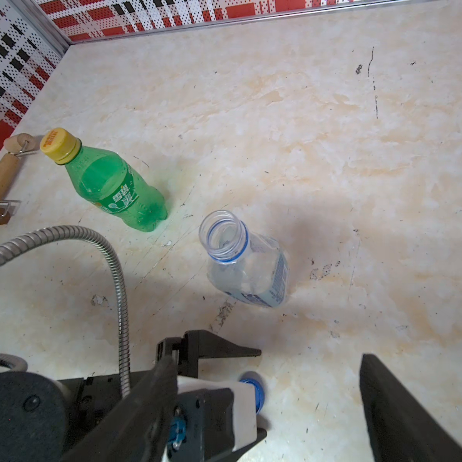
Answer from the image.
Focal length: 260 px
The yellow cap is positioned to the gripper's left.
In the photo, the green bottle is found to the left of the gripper.
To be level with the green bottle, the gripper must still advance 22.1 cm.
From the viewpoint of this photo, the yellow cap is 25.4 cm away.
